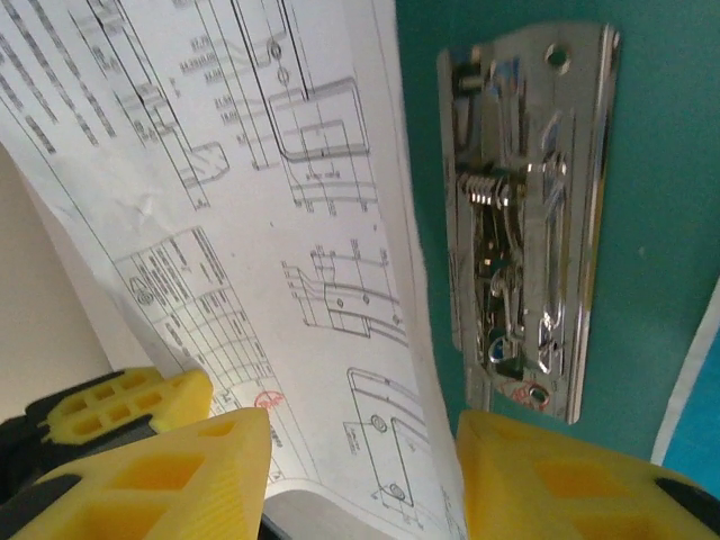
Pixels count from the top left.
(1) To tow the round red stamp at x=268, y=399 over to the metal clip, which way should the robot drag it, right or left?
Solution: right
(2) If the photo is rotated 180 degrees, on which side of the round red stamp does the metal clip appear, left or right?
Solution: left
